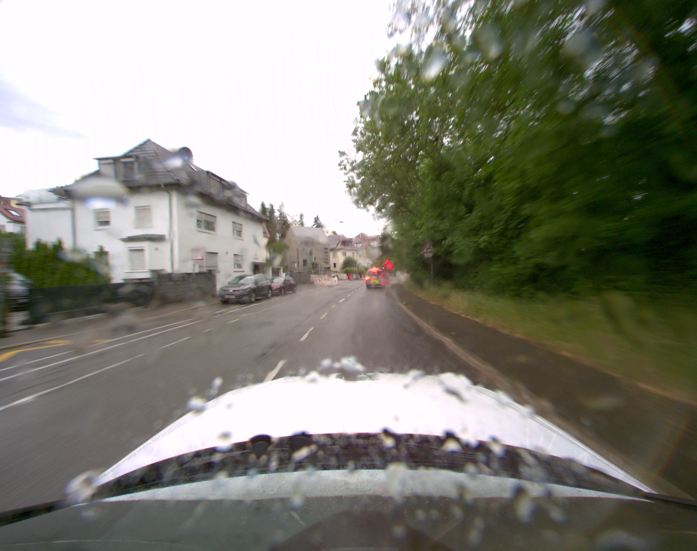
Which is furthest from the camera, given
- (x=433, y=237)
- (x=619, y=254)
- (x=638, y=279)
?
(x=433, y=237)

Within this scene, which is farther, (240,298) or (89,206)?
(89,206)

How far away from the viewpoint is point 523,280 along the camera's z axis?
8.81m

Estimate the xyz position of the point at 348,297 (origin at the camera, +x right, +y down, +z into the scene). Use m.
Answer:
(-0.28, 1.52, 16.68)

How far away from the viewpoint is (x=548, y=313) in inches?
229

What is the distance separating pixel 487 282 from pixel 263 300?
39.5 feet

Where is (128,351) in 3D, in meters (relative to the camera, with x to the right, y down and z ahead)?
(-4.78, 1.63, 5.56)

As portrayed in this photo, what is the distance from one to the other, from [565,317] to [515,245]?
5.52ft

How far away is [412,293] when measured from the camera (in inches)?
707

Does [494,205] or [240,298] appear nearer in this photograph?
[494,205]

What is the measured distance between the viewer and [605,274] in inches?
201

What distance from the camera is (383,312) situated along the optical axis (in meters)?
10.4

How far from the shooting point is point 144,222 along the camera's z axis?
17.4 meters

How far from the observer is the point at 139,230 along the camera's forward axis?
1736 cm

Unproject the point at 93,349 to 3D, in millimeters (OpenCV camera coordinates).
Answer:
(-5826, 1672, 5837)

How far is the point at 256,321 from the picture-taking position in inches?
341

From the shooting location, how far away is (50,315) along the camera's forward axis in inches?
340

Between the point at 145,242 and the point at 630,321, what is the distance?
2163cm

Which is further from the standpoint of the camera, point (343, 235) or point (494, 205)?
point (343, 235)

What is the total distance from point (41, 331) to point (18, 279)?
5.67ft

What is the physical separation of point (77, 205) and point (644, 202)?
2752cm

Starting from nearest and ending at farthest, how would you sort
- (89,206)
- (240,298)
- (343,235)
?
(240,298) → (89,206) → (343,235)

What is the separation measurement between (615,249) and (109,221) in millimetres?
25799
